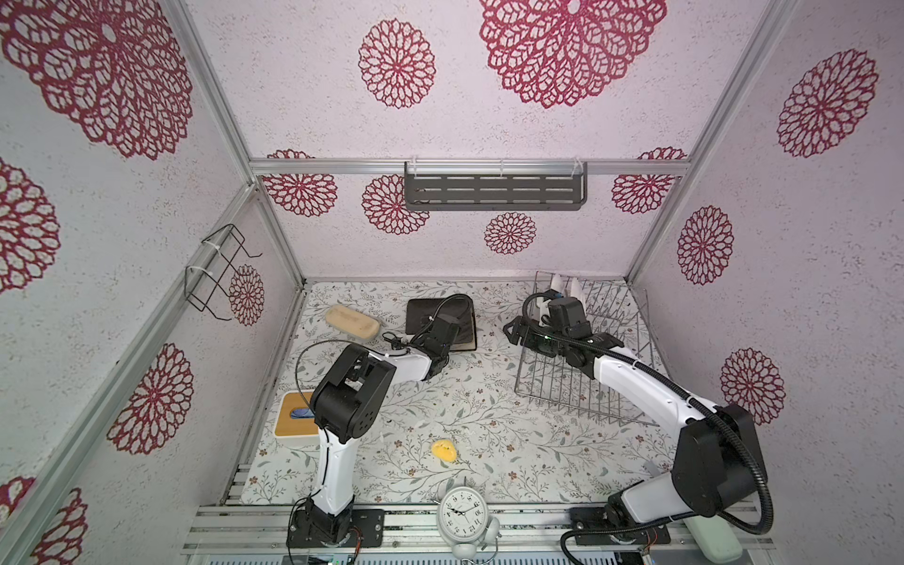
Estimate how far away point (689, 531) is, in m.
0.746
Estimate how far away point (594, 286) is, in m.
1.230
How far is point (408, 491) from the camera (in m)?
0.809
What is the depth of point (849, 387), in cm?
60.2
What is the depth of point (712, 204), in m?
0.909
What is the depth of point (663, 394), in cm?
50.3
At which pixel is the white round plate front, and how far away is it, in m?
(557, 280), 1.008 m
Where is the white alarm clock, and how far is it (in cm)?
(463, 520), 73.2 cm
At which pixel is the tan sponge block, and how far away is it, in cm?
(343, 318), 107.6 cm
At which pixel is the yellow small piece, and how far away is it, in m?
(444, 449), 0.840 m
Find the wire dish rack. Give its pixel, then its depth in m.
(624, 311), 1.150 m
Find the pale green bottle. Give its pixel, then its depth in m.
(716, 539), 0.718 m
